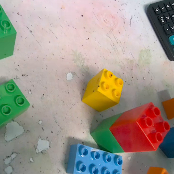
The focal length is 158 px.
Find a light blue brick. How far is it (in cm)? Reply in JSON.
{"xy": [96, 163], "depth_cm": 17.9}
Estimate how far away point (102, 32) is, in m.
0.26
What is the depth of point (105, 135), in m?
0.19
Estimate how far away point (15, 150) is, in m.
0.17
